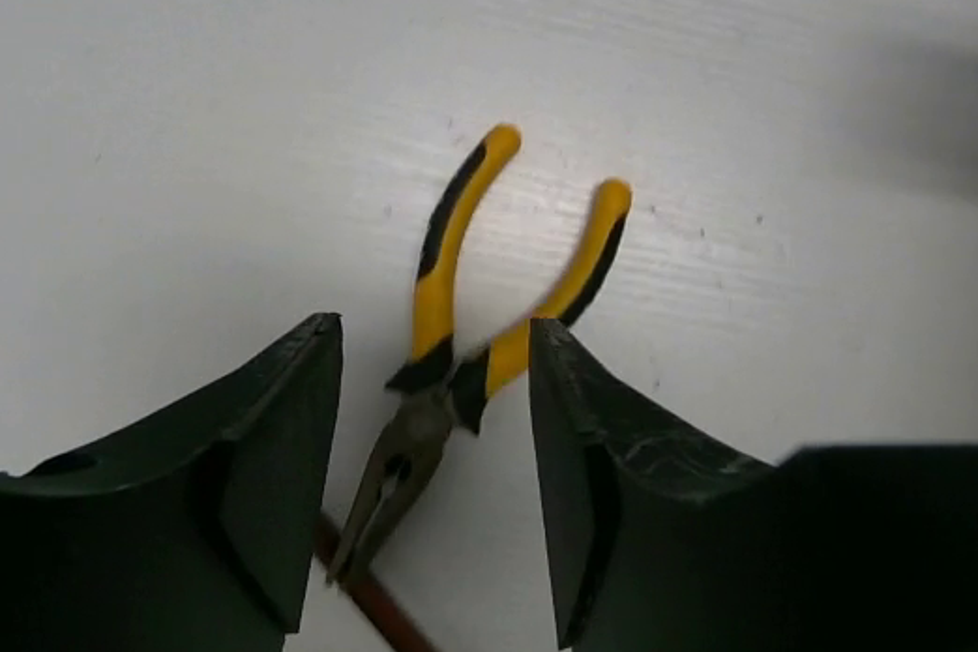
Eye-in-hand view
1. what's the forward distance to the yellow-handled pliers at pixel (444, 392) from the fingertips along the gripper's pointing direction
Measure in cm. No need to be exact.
4
